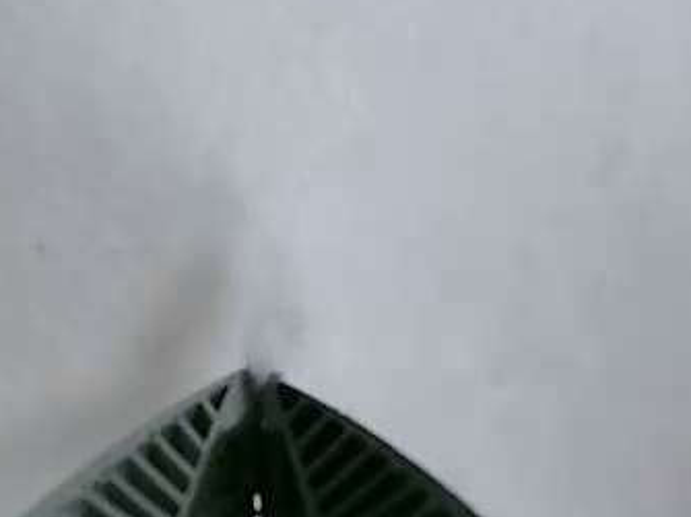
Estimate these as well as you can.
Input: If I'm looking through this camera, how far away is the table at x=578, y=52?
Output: 0.128 metres
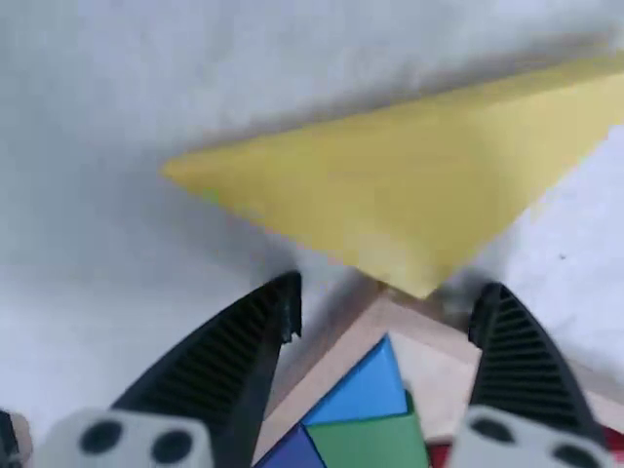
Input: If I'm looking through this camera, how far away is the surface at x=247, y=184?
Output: 0.125 metres
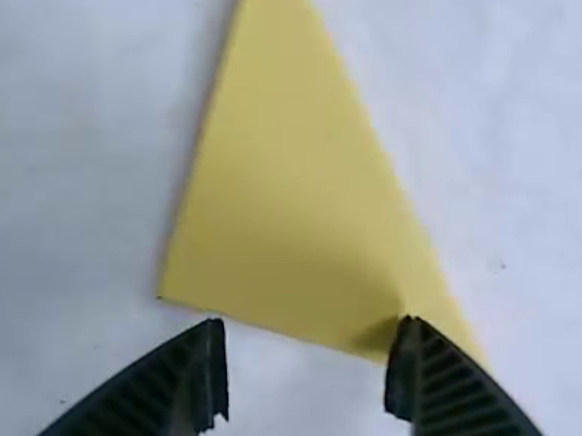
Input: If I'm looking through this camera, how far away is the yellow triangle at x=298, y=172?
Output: 0.141 metres
